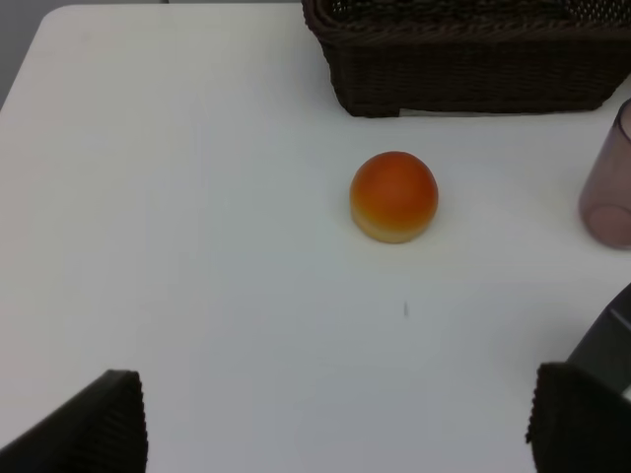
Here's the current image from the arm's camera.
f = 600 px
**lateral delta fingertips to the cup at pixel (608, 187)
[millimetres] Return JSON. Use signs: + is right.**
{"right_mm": 195}

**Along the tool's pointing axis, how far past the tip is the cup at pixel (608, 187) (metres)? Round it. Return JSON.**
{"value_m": 0.29}

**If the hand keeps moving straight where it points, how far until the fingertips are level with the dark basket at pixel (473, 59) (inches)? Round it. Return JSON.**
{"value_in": 15}

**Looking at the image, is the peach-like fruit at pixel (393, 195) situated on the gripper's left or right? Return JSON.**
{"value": "right"}

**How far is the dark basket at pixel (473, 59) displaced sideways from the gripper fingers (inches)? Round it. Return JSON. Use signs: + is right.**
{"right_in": 5}

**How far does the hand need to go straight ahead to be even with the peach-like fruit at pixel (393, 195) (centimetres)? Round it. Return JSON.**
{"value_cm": 30}

